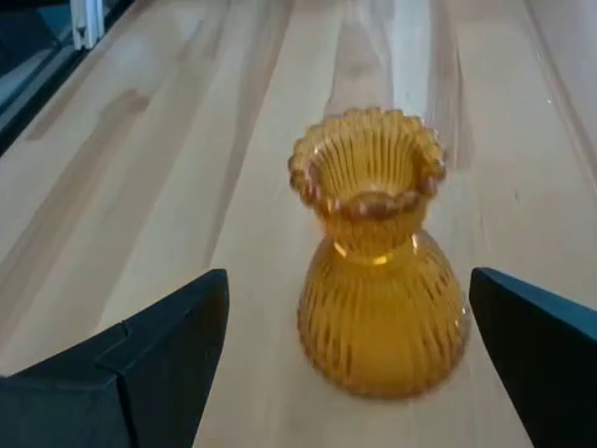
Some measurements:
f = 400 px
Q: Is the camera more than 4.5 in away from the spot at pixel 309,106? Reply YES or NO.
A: YES
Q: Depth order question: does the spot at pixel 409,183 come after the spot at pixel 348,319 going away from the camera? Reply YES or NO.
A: NO
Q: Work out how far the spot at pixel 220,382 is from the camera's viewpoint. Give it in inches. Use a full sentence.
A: The spot at pixel 220,382 sits 6.4 in from the camera.
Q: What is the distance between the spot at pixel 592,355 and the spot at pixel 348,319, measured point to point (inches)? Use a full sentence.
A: As the crow flies, the spot at pixel 592,355 to the spot at pixel 348,319 is 3.1 in.
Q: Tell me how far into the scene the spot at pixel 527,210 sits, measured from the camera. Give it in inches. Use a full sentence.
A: Measured from the camera, the spot at pixel 527,210 is 7.1 in away.
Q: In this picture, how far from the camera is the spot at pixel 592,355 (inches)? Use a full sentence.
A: From where the picture was taken, the spot at pixel 592,355 is about 2.5 in away.
